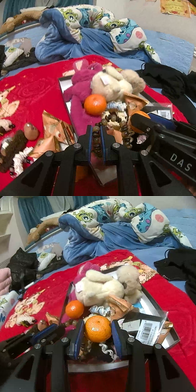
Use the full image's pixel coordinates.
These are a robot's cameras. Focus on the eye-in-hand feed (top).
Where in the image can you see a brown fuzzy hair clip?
(9,149)

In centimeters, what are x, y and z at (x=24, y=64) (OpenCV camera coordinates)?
(-68.9, -32.9, 62.3)

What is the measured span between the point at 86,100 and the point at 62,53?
0.66 m

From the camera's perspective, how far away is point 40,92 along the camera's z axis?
292 mm

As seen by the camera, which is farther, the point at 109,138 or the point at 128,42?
the point at 128,42

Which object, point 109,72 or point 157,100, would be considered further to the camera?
point 157,100

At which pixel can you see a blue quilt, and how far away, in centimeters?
(80,38), 67.3 centimeters

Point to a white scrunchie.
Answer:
(20, 160)

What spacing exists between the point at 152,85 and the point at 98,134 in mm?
356

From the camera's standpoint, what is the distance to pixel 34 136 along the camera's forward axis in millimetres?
143

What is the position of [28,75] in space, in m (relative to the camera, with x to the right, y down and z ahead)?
(-0.402, -0.134, 0.412)

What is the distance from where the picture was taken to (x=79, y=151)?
69 millimetres

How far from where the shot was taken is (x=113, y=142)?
81 mm

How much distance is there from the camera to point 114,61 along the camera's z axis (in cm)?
62.1

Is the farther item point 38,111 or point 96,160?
point 38,111

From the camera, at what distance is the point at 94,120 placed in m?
0.16

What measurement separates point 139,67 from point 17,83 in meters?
0.78

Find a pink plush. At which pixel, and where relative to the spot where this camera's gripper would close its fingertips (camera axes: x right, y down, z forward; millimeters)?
[80, 86], offset (-36, -70, 80)

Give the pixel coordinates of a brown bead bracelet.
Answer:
[112,119]

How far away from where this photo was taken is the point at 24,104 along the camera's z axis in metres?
0.23

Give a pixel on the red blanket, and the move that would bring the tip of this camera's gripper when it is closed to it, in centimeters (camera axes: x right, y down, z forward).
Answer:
[32, 93], offset (-24.4, -6.2, 15.6)

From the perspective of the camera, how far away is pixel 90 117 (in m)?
0.16

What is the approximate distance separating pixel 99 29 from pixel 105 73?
0.96 meters
